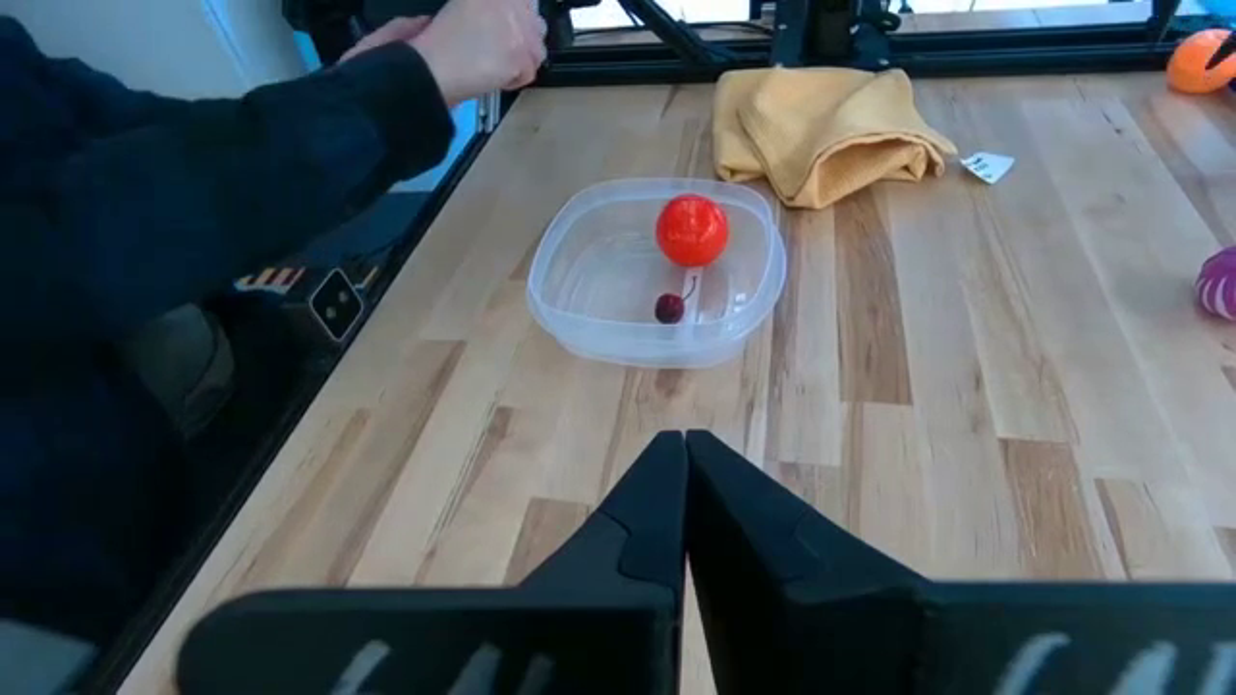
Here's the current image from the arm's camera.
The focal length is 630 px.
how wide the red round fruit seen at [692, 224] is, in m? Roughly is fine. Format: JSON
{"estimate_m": 0.05}
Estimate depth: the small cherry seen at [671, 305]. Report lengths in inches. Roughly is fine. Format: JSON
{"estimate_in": 18}
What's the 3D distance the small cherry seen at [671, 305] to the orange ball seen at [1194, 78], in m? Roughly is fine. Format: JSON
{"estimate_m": 0.58}
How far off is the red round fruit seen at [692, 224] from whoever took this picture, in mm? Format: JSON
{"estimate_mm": 456}
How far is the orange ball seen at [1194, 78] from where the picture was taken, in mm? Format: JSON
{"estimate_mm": 598}
